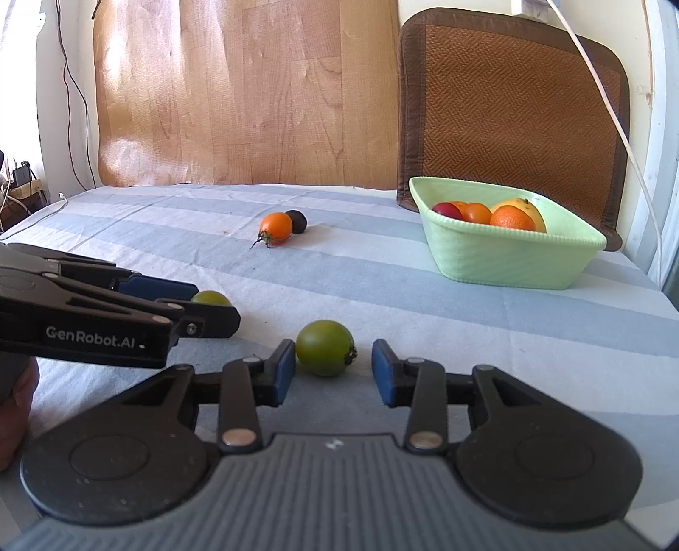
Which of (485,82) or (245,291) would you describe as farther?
(485,82)

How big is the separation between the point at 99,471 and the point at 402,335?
0.561 ft

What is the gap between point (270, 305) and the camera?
215mm

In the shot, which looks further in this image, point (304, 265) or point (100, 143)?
point (100, 143)

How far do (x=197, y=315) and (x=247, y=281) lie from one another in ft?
0.30

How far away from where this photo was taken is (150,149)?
1.985 feet

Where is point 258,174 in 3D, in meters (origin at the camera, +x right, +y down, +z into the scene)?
(-0.137, -0.183, 0.564)

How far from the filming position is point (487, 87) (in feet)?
1.16

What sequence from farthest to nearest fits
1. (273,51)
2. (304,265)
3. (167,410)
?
(273,51), (304,265), (167,410)

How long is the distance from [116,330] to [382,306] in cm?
16.4

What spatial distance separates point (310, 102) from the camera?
1.534 ft

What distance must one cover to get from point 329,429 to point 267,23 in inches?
22.75

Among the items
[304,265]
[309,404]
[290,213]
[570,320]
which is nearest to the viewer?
[309,404]

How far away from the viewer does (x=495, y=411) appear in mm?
61

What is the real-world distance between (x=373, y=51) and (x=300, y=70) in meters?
0.12

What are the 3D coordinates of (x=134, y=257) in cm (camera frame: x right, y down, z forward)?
(-20.3, -1.5, 28.1)

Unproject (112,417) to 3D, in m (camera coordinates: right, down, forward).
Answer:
(-0.049, 0.033, 0.053)

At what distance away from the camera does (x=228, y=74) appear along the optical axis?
47.7 cm

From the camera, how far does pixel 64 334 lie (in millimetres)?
75

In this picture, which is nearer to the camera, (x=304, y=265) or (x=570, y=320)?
(x=570, y=320)

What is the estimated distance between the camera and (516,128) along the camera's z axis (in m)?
0.37

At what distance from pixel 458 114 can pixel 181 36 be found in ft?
1.79

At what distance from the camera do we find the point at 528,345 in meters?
0.17
